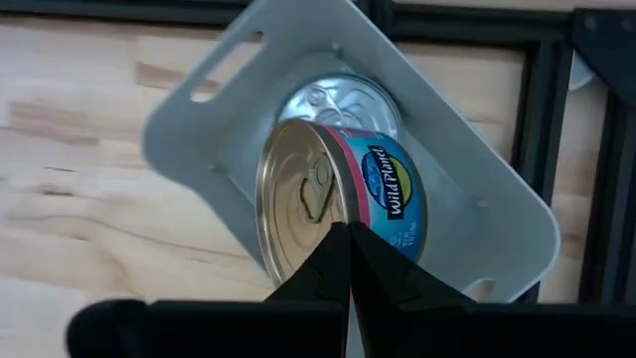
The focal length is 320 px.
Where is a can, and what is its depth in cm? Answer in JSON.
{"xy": [339, 175], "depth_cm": 12.3}
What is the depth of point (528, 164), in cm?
20.8
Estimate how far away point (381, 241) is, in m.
0.09
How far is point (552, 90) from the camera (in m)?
0.21
